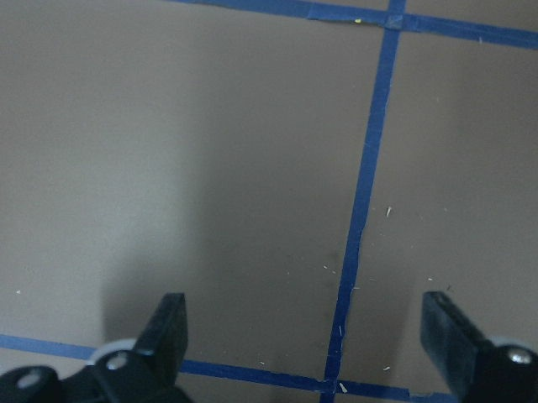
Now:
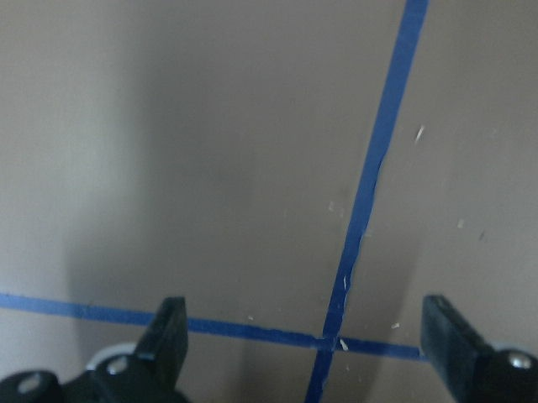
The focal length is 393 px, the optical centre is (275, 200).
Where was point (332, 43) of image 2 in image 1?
[319, 146]
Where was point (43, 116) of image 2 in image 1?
[109, 201]
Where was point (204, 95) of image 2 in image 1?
[228, 184]
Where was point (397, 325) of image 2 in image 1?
[388, 367]
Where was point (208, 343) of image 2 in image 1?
[228, 387]
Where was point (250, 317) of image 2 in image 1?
[263, 363]
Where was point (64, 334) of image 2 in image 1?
hidden
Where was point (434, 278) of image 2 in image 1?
[413, 325]
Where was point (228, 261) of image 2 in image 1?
[244, 313]
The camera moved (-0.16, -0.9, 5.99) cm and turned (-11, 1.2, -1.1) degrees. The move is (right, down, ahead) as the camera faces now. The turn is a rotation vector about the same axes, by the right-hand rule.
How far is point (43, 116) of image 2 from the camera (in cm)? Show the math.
Same point in image 1: (109, 201)
Lens distortion: small
Without the rotation = (109, 201) rotated by (11, -1.2, 1.1) degrees = (97, 121)
Disparity in x = 97 - 43 = 54 px
Pixels from centre = 97 - 275 = -178 px
Depth = (focal length · move right - pixels from centre · move ahead) / disparity = (393 · (-0.16) - (-178) · 5.99) / 54 = (-62.88 - (-1066.22)) / 54 = 1003.34 / 54 = 18.6 cm
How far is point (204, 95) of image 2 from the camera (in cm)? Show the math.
Same point in image 1: (228, 184)
Lens distortion: small
Without the rotation = (228, 184) rotated by (11, -1.2, 1.1) degrees = (219, 106)
Disparity in x = 219 - 204 = 15 px
Pixels from centre = 219 - 275 = -56 px
Depth = (focal length · move right - pixels from centre · move ahead) / disparity = (393 · (-0.16) - (-56) · 5.99) / 15 = (-62.88 - (-335.44)) / 15 = 272.56 / 15 = 18.2 cm
